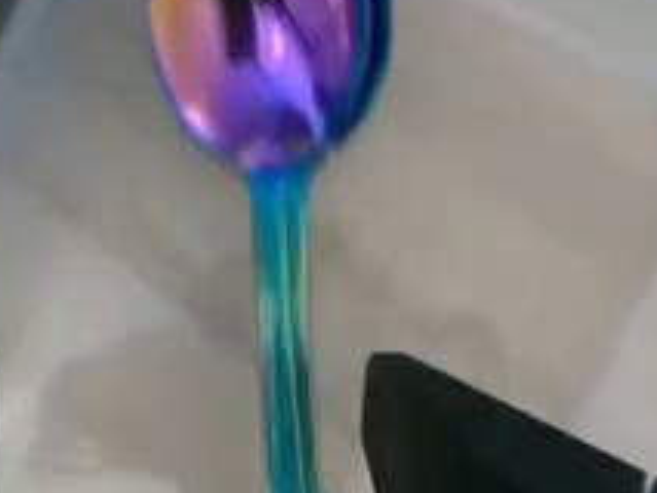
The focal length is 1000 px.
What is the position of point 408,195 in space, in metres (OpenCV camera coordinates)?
(0.016, -0.011, 0.221)

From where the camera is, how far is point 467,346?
0.22 metres

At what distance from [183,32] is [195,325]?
65 mm

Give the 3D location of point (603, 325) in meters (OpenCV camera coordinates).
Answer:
(0.054, 0.016, 0.222)

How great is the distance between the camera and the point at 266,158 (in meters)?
0.20

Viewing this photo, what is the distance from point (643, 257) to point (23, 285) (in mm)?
129

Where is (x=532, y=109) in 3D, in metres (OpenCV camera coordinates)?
(0.041, -0.029, 0.223)

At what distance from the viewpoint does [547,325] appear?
0.22m

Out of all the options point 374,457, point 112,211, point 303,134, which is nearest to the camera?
point 374,457

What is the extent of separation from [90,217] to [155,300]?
0.02 meters

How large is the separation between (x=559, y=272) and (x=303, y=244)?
52 mm

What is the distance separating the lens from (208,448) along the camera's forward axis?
216mm

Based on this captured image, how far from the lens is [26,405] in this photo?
0.21 m

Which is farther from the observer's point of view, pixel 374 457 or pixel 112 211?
pixel 112 211

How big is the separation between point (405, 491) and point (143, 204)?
129 millimetres

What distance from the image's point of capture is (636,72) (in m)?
0.23

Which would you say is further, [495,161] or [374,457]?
[495,161]

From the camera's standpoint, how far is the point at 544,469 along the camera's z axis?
0.277ft

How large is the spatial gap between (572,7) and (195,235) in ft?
0.30

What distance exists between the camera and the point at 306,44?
186 millimetres

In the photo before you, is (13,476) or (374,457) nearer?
(374,457)

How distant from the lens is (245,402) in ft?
0.71

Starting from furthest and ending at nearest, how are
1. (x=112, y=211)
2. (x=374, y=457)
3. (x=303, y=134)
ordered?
(x=112, y=211)
(x=303, y=134)
(x=374, y=457)
